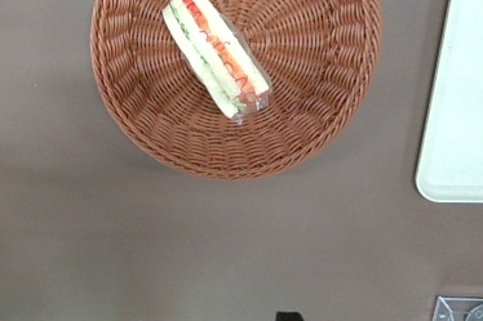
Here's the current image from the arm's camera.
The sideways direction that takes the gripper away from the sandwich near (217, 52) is left.
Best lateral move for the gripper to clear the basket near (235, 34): left.
